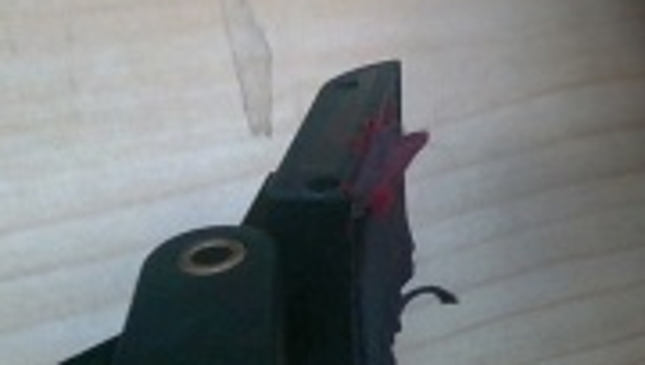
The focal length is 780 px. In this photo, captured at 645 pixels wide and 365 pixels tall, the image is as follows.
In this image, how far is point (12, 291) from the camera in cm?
16.9

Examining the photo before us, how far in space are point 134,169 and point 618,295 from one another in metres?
0.106

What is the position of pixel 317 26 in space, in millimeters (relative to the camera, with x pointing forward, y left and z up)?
(192, 1, 38)

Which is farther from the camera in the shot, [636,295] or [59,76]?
[59,76]

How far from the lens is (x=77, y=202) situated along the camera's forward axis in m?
0.176

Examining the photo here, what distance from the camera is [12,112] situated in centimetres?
18.7

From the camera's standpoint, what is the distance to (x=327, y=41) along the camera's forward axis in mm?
190

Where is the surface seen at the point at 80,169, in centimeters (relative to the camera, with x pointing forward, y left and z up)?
(17.9, 5.1, 0.3)

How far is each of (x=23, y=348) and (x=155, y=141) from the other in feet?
0.158

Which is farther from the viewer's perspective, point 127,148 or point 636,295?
point 127,148

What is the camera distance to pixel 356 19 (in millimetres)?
192

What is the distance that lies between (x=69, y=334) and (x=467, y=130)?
0.091 m

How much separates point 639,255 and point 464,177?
0.135 feet

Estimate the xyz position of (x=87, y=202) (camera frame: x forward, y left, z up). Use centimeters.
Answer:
(17.6, 4.8, -0.3)

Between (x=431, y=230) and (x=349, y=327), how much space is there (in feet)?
0.278

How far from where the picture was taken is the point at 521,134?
0.569 ft

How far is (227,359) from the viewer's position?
0.064 meters

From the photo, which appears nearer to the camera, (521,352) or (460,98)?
(521,352)

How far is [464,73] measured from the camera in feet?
0.597

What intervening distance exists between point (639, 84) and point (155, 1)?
0.396 ft

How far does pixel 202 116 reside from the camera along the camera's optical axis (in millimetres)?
182
